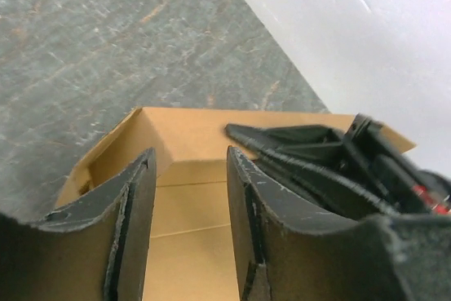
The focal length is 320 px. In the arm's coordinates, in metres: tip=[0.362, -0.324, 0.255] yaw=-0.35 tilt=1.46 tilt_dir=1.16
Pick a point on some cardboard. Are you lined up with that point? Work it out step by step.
Cardboard: at (191, 265)
Going straight down, the gripper lands at: (81, 247)
Error right in the picture ≈ 0.127 m
Error up in the picture ≈ -0.010 m
Picture right, in the arm's axes = (cos(yaw), sin(yaw)) = (cos(-0.35), sin(-0.35)) = (0.939, -0.343)
Picture up, in the arm's axes = (-sin(yaw), cos(yaw)) = (0.343, 0.939)
Move = error right · picture right + error up · picture up = 0.127 · (0.939, -0.343) + (-0.010) · (0.343, 0.939) = (0.116, -0.053) m
New position = tip + move = (0.362, -0.324) + (0.116, -0.053) = (0.478, -0.377) m
Length of the move = √(0.116² + (-0.053)²) = 0.128 m
Lined up (within 0.02 m)? 0.128 ≥ 0.02, so no
